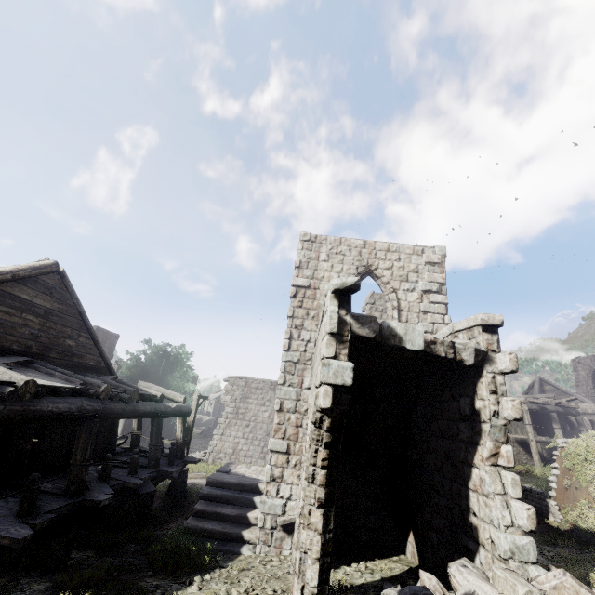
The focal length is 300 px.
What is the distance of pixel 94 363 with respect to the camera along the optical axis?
1132 centimetres

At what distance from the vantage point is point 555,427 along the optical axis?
21969 mm

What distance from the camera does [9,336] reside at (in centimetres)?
823

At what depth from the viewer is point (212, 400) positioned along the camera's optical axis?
7644cm

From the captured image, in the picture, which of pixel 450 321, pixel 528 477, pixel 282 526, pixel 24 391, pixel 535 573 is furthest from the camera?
pixel 528 477

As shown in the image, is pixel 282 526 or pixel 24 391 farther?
pixel 282 526

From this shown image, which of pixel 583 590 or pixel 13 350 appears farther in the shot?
pixel 13 350

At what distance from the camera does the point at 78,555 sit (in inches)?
313

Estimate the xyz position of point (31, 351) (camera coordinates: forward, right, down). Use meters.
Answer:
(8.86, -7.93, 1.62)

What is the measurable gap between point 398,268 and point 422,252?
1.29 meters

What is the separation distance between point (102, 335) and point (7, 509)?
83.9 feet

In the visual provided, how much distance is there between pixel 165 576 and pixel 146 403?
5.57 meters

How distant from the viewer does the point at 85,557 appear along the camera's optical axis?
7.84 m

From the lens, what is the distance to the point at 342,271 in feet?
39.0

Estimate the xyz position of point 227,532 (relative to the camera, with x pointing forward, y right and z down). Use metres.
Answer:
(9.33, -2.20, 7.36)

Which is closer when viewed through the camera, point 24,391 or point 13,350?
point 24,391

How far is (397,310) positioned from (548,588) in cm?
796

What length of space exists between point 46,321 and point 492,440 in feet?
40.0

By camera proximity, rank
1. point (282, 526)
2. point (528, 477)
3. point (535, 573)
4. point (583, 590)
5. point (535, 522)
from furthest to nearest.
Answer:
point (528, 477) → point (282, 526) → point (535, 522) → point (535, 573) → point (583, 590)

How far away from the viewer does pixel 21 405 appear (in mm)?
6117

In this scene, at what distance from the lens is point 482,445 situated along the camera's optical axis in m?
5.65

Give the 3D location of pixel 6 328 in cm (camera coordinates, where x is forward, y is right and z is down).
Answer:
(812, -796, 85)

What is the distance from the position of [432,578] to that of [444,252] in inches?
409
